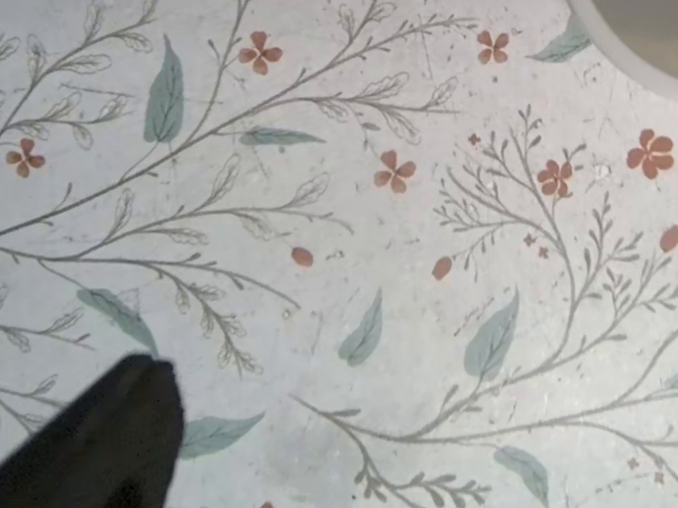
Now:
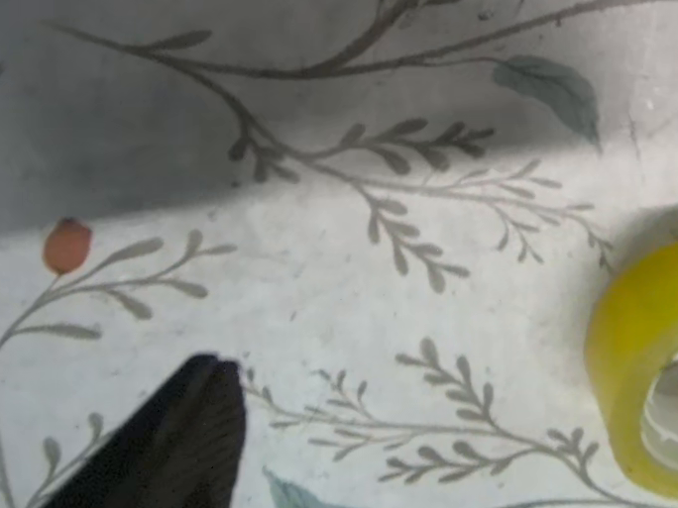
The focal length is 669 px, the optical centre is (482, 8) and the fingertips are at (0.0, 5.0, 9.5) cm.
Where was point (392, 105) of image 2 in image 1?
[440, 464]
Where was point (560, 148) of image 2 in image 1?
[526, 505]
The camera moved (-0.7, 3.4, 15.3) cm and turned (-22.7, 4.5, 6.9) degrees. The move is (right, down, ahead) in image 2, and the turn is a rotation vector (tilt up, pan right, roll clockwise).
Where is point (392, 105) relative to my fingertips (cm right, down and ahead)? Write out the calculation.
Same point in image 1: (440, 464)
Lens distortion: small, but non-square pixels can throw off triangulation
Depth by eye ≈ 12.1 cm
Right of the camera = (x − centre x) × depth ÷ focal length = (392 − 482) × 12.1 ÷ 669 = -1.6 cm
Down from the camera = (y − centre y) × depth ÷ focal length = (105 − 8) × 12.1 ÷ 669 = 1.8 cm
From the fingertips = (right, down, depth) − fingertips = (-1.6, 1.8, 12.1) − (0.0, 5.0, 9.5) = (-1.6, -3.2, 2.6) cm
Is that point where the fingertips would close? no
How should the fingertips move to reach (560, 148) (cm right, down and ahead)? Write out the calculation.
Same point in image 1: (526, 505)
Lens distortion: small, but non-square pixels can throw off triangulation
Depth by eye ≈ 12.9 cm
Right of the camera ≈ 1.5 cm
Down from the camera ≈ 2.5 cm
From the fingertips = (right, down, depth) − fingertips = (1.5, 2.5, 12.9) − (0.0, 5.0, 9.5) = (1.5, -2.5, 3.4) cm
Is that point where the fingertips would close? no
